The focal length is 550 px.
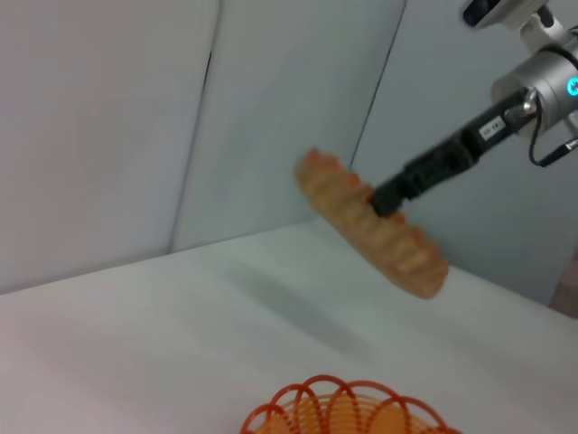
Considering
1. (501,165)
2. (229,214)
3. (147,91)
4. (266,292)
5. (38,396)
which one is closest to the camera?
(38,396)

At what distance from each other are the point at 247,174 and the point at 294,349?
253 millimetres

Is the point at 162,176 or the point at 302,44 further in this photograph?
the point at 302,44

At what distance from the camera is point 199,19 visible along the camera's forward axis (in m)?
0.498

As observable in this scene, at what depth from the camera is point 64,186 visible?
44.6 centimetres

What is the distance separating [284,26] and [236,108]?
0.107 metres

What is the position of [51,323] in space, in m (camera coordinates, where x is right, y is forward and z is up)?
(-0.171, 0.410, -0.077)

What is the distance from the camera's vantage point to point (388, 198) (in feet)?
1.443

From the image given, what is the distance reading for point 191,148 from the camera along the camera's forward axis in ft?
1.826

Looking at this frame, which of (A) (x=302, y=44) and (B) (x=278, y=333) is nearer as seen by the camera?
(B) (x=278, y=333)

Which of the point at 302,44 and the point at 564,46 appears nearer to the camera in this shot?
the point at 564,46

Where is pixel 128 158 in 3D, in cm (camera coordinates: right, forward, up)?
(-13.7, 49.1, 5.4)

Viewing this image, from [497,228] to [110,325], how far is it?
59.4 centimetres

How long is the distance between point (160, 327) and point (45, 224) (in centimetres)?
12.4

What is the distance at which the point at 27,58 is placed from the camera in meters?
0.381

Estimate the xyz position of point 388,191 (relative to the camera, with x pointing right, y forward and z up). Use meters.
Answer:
(0.085, 0.440, 0.023)

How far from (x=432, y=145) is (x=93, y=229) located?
1.767 ft

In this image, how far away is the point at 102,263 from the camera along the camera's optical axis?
51.6cm

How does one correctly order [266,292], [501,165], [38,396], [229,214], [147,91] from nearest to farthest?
[38,396], [147,91], [266,292], [229,214], [501,165]

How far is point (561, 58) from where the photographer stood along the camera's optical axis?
433 mm

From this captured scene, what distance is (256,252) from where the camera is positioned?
65.7cm

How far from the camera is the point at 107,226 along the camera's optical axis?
50.1 cm

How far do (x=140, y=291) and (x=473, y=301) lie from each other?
42.9 cm
